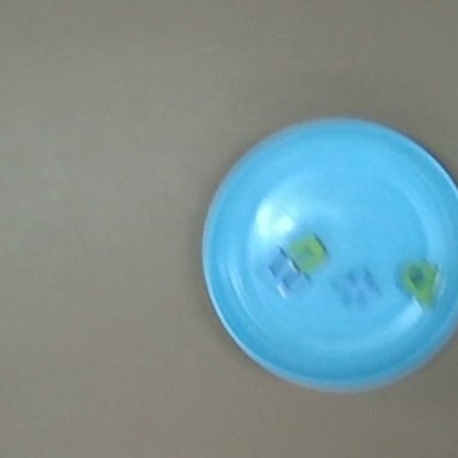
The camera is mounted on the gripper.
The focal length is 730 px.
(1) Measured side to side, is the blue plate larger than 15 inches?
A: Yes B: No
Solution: B
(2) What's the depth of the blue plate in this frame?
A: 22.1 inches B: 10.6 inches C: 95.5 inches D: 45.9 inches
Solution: A
